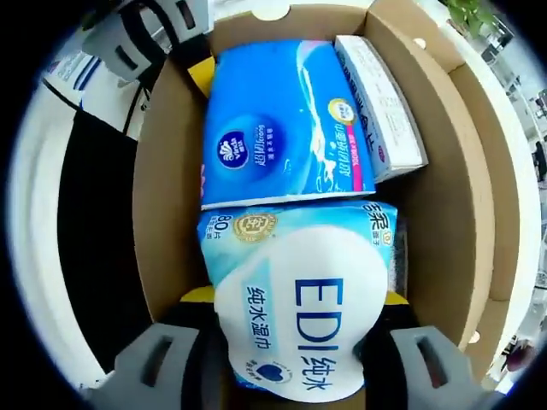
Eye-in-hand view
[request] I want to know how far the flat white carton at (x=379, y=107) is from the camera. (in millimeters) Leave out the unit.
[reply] 80
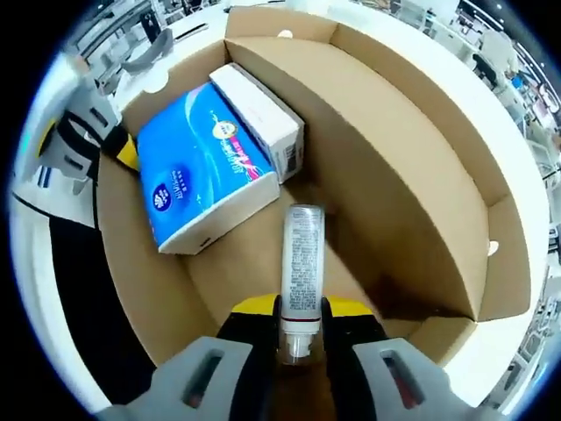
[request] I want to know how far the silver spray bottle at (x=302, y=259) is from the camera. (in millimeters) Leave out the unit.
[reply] 99
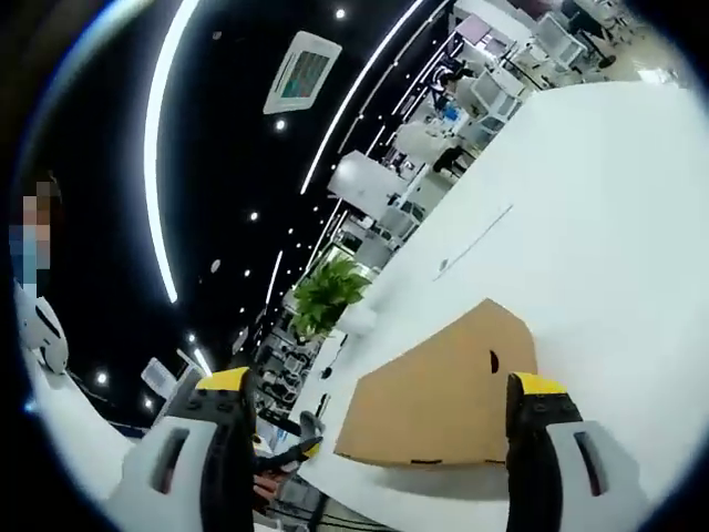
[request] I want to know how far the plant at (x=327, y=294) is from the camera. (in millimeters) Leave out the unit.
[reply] 863
